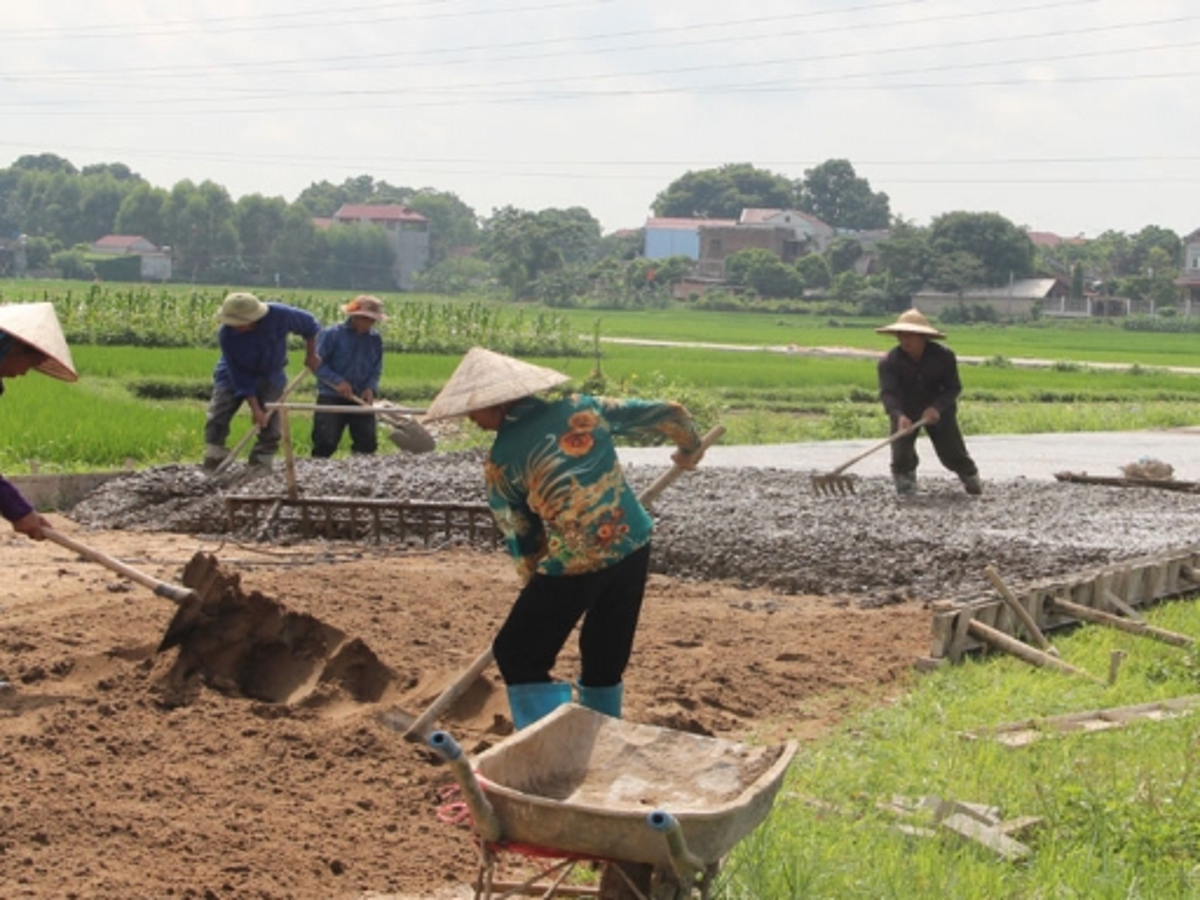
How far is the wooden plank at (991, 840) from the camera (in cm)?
528.9
